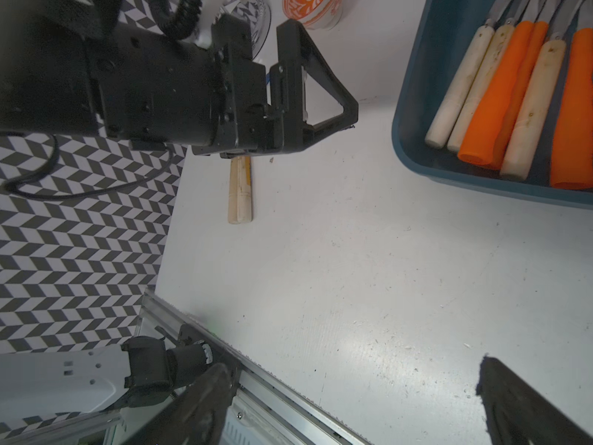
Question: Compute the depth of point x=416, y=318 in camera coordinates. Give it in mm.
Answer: 271 millimeters

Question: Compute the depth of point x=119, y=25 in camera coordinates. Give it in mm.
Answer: 146 millimeters

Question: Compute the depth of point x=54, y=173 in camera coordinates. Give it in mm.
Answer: 543 millimeters

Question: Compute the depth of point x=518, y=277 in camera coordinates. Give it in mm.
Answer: 219 millimeters

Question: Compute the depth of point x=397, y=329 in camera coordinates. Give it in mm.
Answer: 282 millimeters

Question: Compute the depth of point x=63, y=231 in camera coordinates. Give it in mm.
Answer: 572 millimeters

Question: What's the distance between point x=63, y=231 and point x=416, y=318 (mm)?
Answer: 682 millimeters

